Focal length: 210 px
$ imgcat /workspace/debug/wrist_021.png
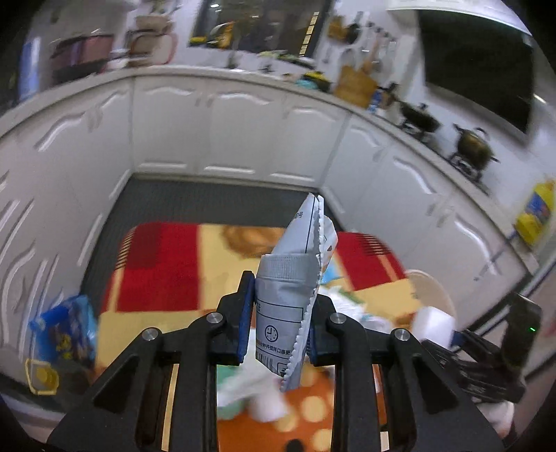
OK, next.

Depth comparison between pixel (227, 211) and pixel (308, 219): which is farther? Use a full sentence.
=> In terms of distance to the camera, between pixel (227, 211) and pixel (308, 219) the larger belongs to pixel (227, 211).
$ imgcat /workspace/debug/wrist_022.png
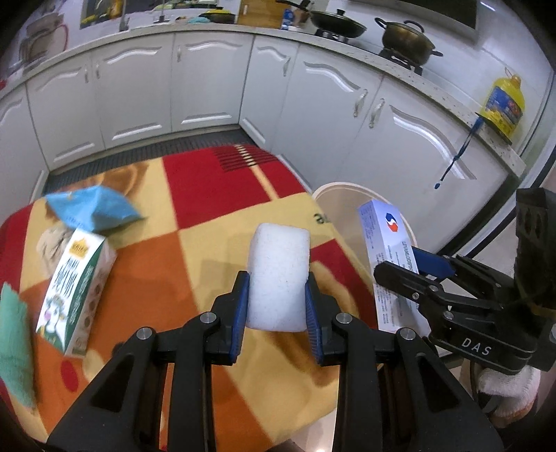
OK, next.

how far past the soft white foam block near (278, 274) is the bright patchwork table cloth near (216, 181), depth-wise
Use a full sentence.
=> The depth offset of the bright patchwork table cloth near (216, 181) relative to the soft white foam block near (278, 274) is 0.179 m.
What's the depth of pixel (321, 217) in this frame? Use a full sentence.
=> By my estimate, pixel (321, 217) is 0.287 m from the camera.
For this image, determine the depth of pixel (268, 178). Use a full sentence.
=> Along the camera's viewing axis, pixel (268, 178) is 0.312 m out.
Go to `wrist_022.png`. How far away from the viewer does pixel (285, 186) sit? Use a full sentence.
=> The estimated depth of pixel (285, 186) from the camera is 0.308 m.
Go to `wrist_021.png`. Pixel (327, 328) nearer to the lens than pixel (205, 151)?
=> yep
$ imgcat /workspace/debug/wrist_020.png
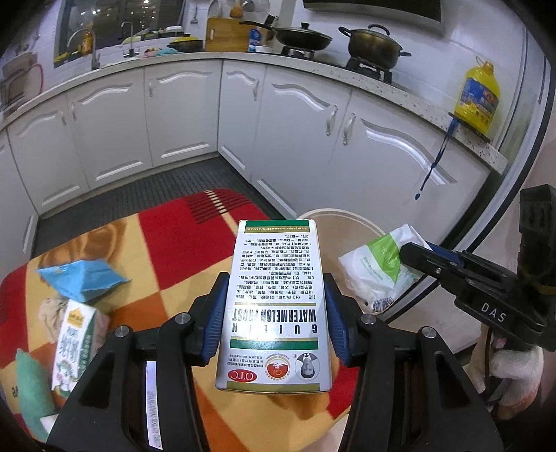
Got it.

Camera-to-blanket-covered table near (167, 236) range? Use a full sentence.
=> Seen from the camera, the blanket-covered table near (167, 236) lies at a depth of 0.284 m.
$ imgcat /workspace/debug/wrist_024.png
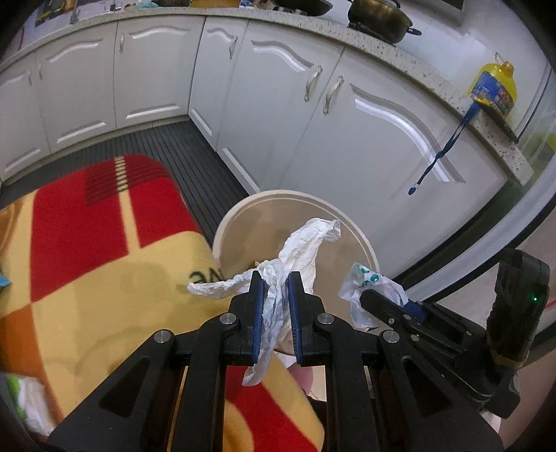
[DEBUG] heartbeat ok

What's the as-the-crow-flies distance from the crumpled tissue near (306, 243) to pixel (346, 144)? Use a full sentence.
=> The real-world distance between the crumpled tissue near (306, 243) and pixel (346, 144) is approximately 0.409 m.
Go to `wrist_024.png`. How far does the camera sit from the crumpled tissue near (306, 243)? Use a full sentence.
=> The depth of the crumpled tissue near (306, 243) is 0.148 m.
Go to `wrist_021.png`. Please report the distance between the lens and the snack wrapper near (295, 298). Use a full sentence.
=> Along the camera's viewing axis, the snack wrapper near (295, 298) is 0.088 m out.
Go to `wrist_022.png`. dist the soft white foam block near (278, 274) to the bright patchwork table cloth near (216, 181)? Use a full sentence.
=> Measured in 3D, the distance from the soft white foam block near (278, 274) to the bright patchwork table cloth near (216, 181) is 0.217 m.
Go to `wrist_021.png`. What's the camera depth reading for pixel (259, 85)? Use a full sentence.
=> The estimated depth of pixel (259, 85) from the camera is 1.024 m.
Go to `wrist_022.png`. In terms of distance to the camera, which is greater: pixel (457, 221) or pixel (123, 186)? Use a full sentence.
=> Given pixel (457, 221) and pixel (123, 186), the farther one from the lens is pixel (457, 221).
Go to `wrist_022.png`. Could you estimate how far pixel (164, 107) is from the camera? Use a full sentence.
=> Relative to the camera, pixel (164, 107) sits at a depth of 0.999 m.
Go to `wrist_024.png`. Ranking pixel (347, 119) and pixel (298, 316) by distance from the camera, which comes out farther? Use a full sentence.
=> Between pixel (347, 119) and pixel (298, 316), the object deeper in the scene is pixel (347, 119).
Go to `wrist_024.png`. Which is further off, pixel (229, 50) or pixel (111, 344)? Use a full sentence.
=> Seen from the camera, of pixel (229, 50) and pixel (111, 344) the further one is pixel (229, 50).
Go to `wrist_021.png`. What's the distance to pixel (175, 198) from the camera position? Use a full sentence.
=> The depth of pixel (175, 198) is 1.188 m.
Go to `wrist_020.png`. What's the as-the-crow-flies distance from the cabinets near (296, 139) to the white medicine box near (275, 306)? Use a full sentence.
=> In the real scene, the cabinets near (296, 139) and the white medicine box near (275, 306) are separated by 0.786 m, point to point.
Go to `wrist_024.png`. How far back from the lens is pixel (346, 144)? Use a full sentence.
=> The camera depth at pixel (346, 144) is 0.465 m.
